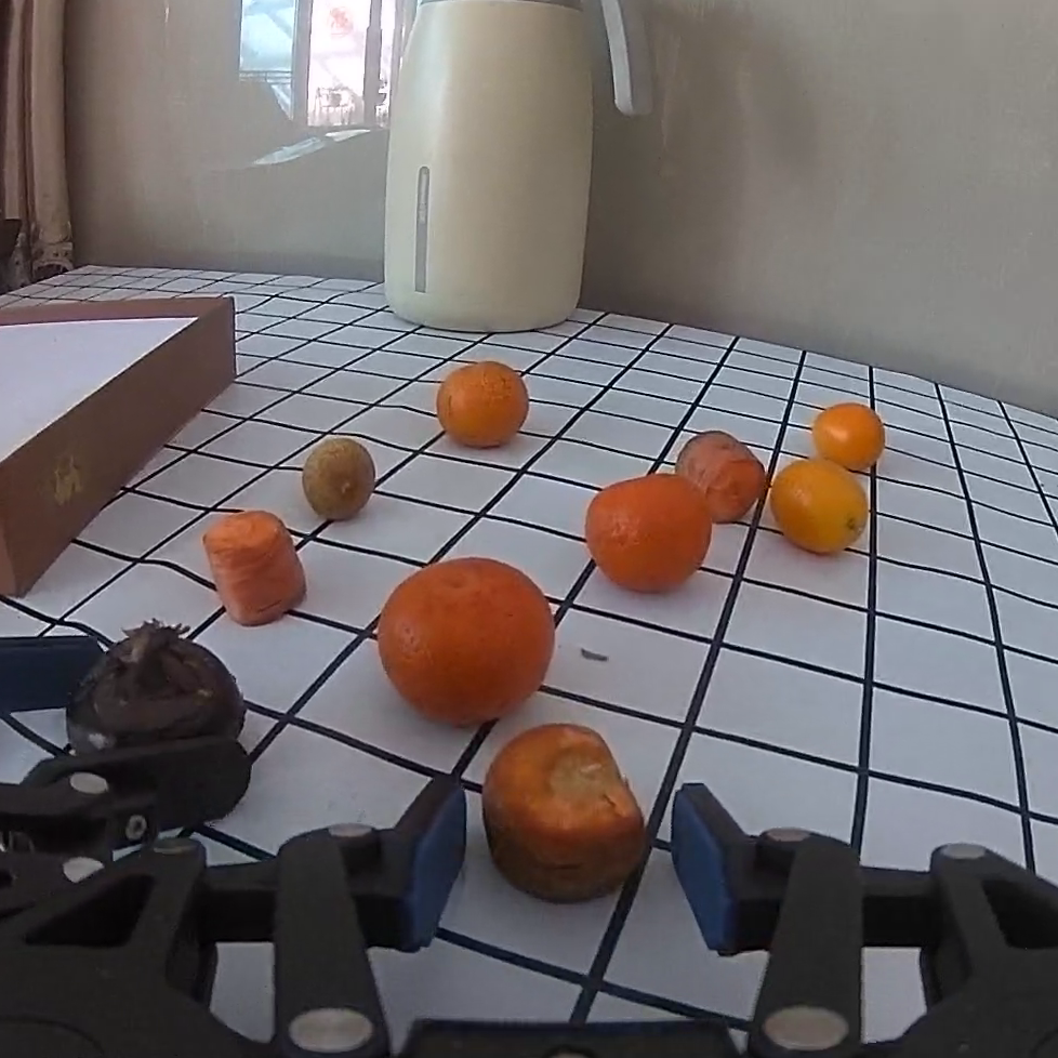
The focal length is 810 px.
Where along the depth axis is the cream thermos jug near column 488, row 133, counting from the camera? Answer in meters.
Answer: About 0.414 m
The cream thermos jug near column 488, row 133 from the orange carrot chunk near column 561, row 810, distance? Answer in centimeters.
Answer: About 41.5 cm
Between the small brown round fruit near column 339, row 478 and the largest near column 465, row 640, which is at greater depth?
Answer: The small brown round fruit
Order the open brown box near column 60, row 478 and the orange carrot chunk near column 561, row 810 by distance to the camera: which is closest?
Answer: The orange carrot chunk
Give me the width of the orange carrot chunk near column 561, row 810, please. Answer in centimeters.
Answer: About 3.0 cm
